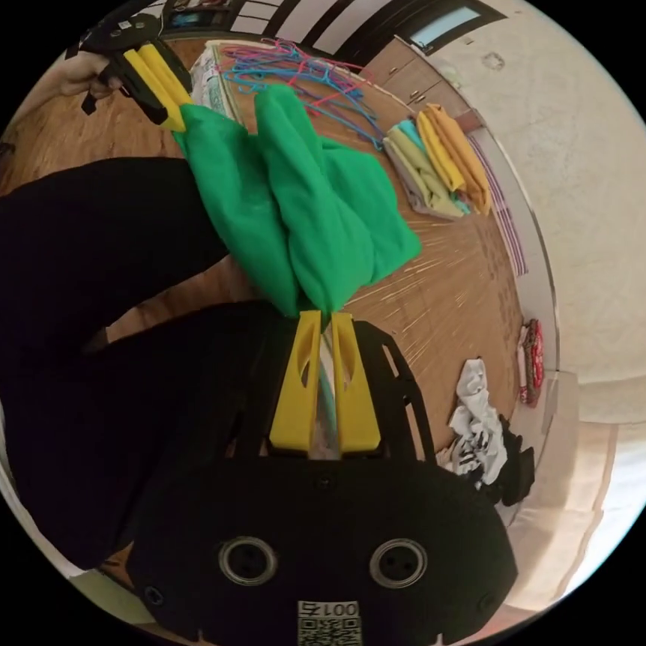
nearer the camera? the spot at pixel [484, 343] or the spot at pixel [399, 145]
(A) the spot at pixel [484, 343]
(B) the spot at pixel [399, 145]
Answer:
(B)
Is the spot at pixel [448, 351] at less than 10 inches from the camera?
(A) No
(B) Yes
Answer:
(A)
Of the spot at pixel [483, 339] and the spot at pixel [464, 373], which is a longer way from the camera?
(A) the spot at pixel [483, 339]
(B) the spot at pixel [464, 373]
Answer:
(A)
Can you measure the spot at pixel [452, 348] to the spot at pixel [399, 145]?
(A) 9.1 inches
(B) 20.9 inches
(C) 13.8 inches
(D) 6.0 inches
Answer:
(B)
Range to the spot at pixel [452, 348]?
(A) 18.9 inches
(B) 12.6 inches
Answer:
(A)
The spot at pixel [456, 384] is how far from the camera?
(A) 19.1 inches
(B) 30.4 inches
(C) 48.2 inches
(D) 12.1 inches
Answer:
(A)
